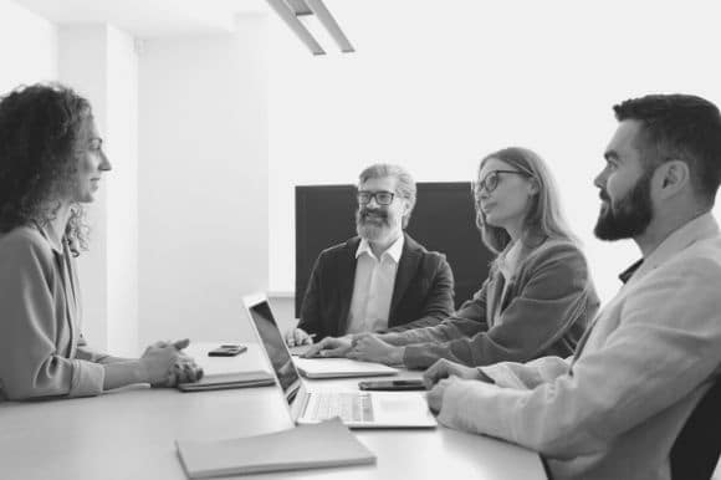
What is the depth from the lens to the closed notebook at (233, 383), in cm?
207.2
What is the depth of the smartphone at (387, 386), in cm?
196.7
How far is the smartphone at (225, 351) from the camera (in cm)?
281.6
